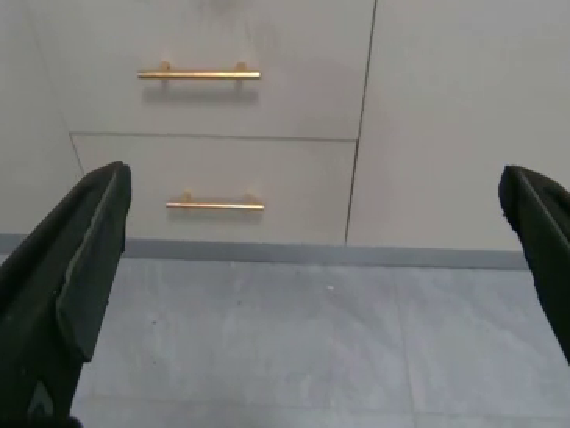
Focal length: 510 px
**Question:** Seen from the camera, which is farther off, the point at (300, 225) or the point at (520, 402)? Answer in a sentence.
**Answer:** Comparing the point at (520, 402) and the point at (300, 225), the more distant object is the point at (300, 225).

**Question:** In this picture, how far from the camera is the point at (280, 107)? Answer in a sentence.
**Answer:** From the viewpoint of this photo, the point at (280, 107) is 748 millimetres away.

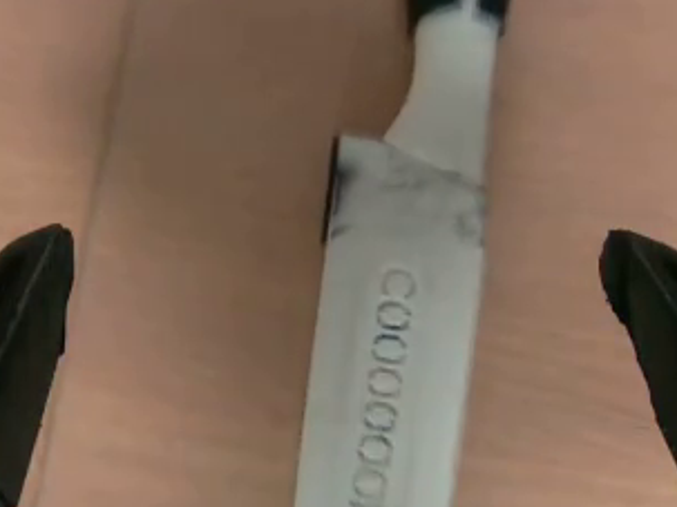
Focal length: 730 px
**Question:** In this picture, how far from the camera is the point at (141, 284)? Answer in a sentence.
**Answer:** From the viewpoint of this photo, the point at (141, 284) is 225 millimetres away.

